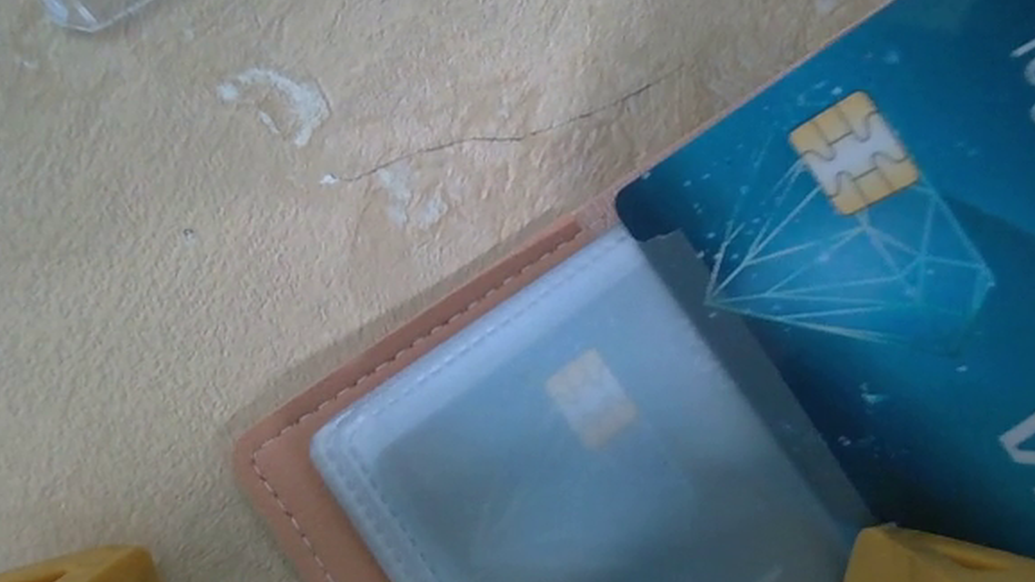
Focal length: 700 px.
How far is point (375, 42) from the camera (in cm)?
10.0
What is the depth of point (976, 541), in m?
0.08
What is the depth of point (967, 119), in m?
0.07
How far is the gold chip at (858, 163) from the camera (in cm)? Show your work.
Physical size ≈ 1.2 cm
Opposite edges: (825, 111), (882, 200)
Apparent size = √((882 − 825)² + (200 − 111)²) = 106 px
Distance from the camera = focal length × physical size ÷ apparent size = 700 × 1.2 ÷ 106 = 7.9 cm
